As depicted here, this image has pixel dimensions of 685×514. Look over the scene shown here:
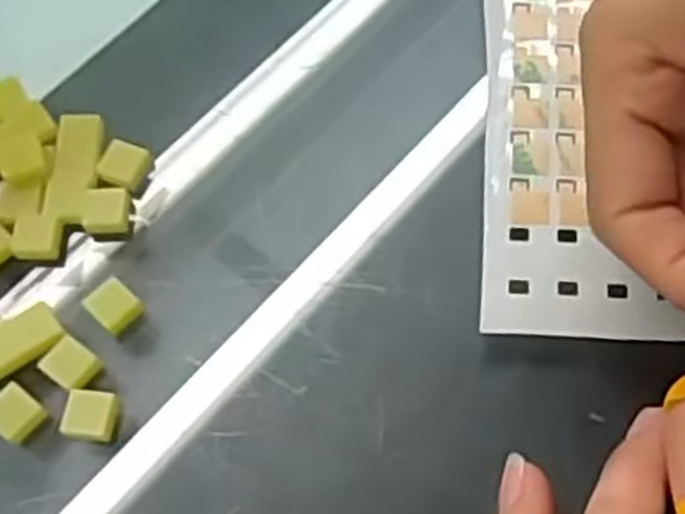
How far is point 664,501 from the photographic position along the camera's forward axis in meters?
0.176

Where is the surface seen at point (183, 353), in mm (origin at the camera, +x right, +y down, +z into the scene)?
(-169, 105, 1015)

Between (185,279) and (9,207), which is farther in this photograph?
(185,279)

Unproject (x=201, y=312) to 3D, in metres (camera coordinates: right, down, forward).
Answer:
(-0.152, 0.061, 1.030)

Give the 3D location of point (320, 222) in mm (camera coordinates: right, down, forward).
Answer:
(-23, -39, 1098)

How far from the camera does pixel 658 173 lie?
0.191m

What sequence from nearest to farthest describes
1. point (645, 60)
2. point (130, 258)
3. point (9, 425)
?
1. point (645, 60)
2. point (9, 425)
3. point (130, 258)

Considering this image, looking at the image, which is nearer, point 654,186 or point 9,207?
point 654,186

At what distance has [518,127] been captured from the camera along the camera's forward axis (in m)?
0.247

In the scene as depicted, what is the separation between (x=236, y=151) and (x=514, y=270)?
85.6cm

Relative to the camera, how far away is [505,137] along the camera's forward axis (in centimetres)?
24.5

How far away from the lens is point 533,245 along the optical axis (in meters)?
0.230

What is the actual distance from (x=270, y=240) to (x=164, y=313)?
147 mm

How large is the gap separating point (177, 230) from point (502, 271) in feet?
2.741

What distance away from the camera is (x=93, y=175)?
246mm

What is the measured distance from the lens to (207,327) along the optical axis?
1028mm

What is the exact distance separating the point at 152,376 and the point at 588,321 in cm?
82.7

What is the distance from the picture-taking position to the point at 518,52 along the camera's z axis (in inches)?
10.09

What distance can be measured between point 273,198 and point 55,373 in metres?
0.862

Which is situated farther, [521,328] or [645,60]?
[521,328]

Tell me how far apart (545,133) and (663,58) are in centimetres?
6.3

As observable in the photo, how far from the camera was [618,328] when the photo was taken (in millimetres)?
218

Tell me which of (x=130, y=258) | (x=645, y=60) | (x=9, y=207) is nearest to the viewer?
(x=645, y=60)
